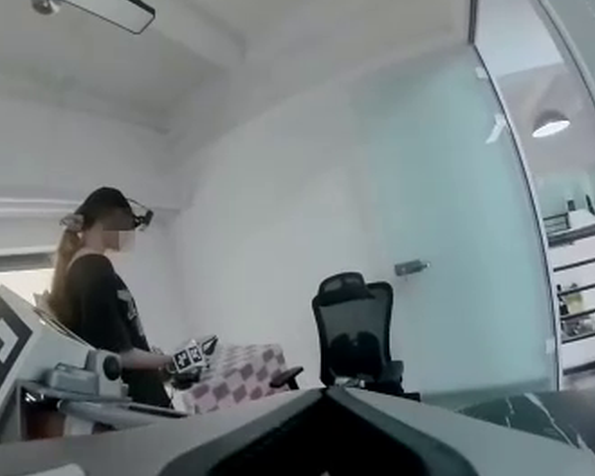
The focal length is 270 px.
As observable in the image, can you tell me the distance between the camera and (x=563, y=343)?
4.294 ft

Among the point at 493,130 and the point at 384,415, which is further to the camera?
the point at 493,130

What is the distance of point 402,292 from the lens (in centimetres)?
162.8

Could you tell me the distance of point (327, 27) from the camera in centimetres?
197.9

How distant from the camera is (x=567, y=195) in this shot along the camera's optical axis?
135.4 cm

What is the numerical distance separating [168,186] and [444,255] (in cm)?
269.5

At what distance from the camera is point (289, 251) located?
2041 mm

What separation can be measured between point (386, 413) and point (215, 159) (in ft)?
8.653

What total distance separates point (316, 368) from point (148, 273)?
1767 millimetres

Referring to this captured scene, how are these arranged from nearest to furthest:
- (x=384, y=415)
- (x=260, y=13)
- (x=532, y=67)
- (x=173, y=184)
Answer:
(x=384, y=415), (x=532, y=67), (x=260, y=13), (x=173, y=184)

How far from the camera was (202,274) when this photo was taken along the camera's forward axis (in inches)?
97.34

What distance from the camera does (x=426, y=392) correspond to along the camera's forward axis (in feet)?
4.918

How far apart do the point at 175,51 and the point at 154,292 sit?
7.810 feet

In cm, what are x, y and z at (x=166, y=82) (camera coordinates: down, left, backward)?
(-170.0, 145.0, -268.1)

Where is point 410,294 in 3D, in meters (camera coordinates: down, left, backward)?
(0.359, -0.713, -1.604)

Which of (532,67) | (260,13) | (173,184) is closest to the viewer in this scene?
(532,67)

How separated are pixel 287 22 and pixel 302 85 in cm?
77.6

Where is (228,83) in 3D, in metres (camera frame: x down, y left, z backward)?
(-1.492, 0.694, -2.467)

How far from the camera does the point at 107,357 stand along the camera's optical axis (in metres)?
0.166

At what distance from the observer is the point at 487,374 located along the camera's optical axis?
133.4 cm

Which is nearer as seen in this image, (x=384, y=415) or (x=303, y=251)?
(x=384, y=415)

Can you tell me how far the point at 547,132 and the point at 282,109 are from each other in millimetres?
2023
